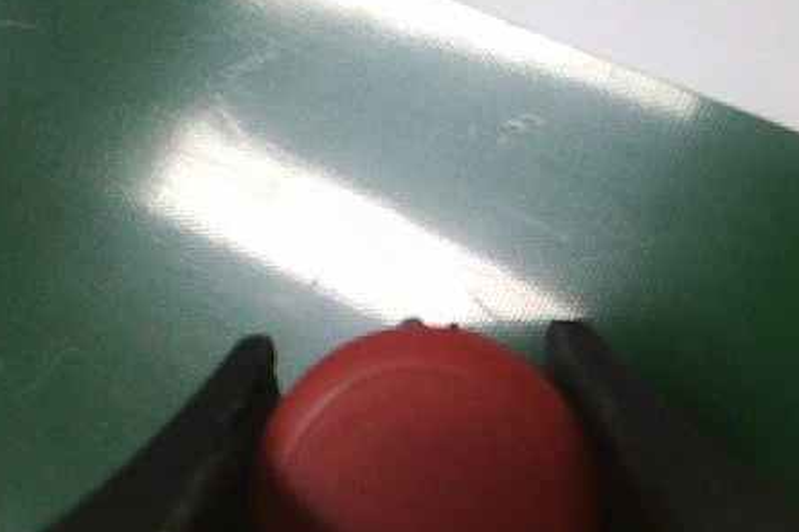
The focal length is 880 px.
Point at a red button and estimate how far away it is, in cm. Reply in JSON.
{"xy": [423, 478], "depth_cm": 8.6}
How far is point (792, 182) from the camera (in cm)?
16.5
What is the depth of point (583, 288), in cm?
16.6
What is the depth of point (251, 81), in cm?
18.5
